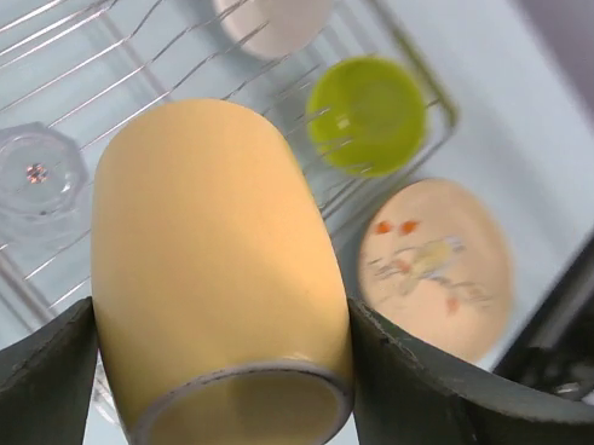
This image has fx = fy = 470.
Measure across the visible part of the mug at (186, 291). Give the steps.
True size ≈ 6.6 cm
Endpoints: (93, 306), (338, 269)
Size in pixels = √((338 - 93)² + (306 - 269)²) = 248 px
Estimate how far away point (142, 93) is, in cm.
44.2
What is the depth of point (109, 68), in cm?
43.3
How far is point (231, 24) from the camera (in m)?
0.466
